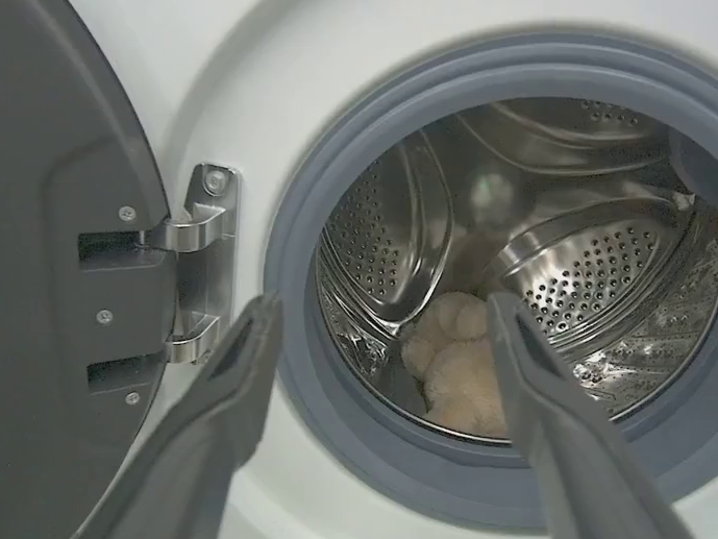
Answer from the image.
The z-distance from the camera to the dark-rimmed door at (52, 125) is 23 cm.
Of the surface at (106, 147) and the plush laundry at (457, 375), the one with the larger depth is the plush laundry at (457, 375).
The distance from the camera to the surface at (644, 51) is 25 cm.
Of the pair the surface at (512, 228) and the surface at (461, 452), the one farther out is the surface at (512, 228).
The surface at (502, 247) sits 67 cm from the camera.
